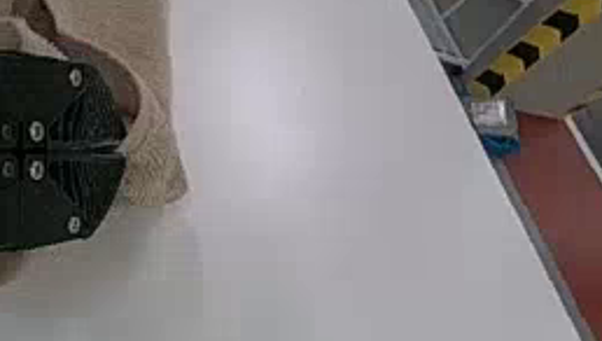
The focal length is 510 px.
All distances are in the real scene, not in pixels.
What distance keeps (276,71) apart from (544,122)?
265.8 centimetres

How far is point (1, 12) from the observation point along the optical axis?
0.844ft

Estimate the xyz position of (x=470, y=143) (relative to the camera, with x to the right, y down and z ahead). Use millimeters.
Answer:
(157, -25, 472)

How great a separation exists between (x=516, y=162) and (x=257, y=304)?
223.5 cm

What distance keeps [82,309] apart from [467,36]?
239.0 centimetres

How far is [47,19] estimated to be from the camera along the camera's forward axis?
0.271 metres

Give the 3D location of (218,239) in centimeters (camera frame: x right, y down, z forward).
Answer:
(-4.5, 3.7, 27.3)

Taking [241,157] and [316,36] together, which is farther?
[316,36]

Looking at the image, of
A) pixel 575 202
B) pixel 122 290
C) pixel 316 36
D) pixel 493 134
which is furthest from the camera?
pixel 575 202

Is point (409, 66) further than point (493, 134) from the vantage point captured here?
No

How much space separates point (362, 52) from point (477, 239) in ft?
0.617

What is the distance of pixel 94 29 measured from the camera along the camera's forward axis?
0.934 feet

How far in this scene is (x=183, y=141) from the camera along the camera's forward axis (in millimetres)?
295

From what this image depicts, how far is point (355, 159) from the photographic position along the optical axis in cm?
36.9

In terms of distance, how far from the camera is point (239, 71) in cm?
35.4

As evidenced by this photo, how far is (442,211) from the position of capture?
15.48 inches

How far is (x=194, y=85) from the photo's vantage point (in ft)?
1.059

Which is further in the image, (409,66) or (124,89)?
(409,66)

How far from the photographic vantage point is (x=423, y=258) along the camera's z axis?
35.4 centimetres

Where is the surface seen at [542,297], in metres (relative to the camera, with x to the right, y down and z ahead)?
(0.190, 0.100, 0.404)

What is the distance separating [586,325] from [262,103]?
78.01 inches

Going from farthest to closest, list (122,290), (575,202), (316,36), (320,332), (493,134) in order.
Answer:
1. (575,202)
2. (493,134)
3. (316,36)
4. (320,332)
5. (122,290)

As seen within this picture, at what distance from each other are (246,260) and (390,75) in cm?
25.3
